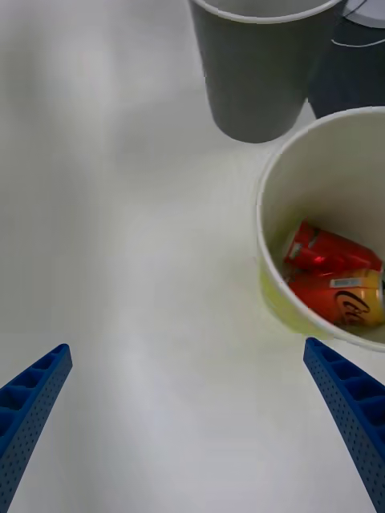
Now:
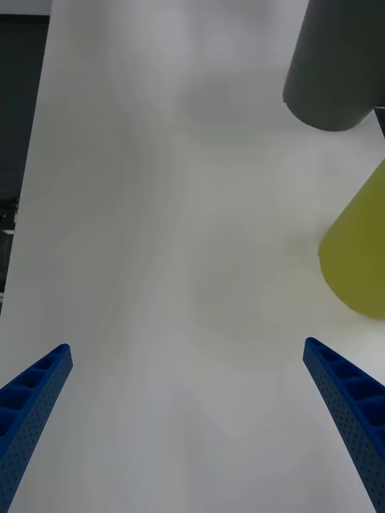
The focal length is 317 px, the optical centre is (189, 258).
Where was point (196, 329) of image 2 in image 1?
[152, 376]
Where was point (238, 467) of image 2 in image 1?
[200, 496]
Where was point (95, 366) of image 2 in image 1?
[71, 425]
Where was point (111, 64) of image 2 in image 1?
[47, 130]
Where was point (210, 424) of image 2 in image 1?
[172, 461]
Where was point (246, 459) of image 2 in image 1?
[207, 488]
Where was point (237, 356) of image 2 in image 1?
[190, 396]
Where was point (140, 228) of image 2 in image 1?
[93, 291]
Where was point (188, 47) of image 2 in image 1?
[116, 89]
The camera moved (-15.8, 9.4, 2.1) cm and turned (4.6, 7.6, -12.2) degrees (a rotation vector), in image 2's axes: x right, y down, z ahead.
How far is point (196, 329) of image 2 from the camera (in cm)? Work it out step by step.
Same point in image 1: (152, 376)
Lens distortion: small
Corrected for the turn = (152, 376) rotated by (-4.6, -7.6, 12.2) degrees = (78, 394)
Disparity in x = 78 − 196 = -118 px
Pixels from centre = 78 − 189 = -111 px
Depth = (focal length × move right − pixels from centre × move ahead) ÷ disparity = (317 × (-15.8) − (-111) × 2.1) ÷ (-118) = (-5008.6 − (-233.1)) ÷ (-118) = -4775.5 ÷ (-118) = 40.5 cm
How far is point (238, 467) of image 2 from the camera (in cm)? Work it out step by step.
Same point in image 1: (200, 496)
Lens distortion: too large to triangulate
Depth ≈ 34.5 cm
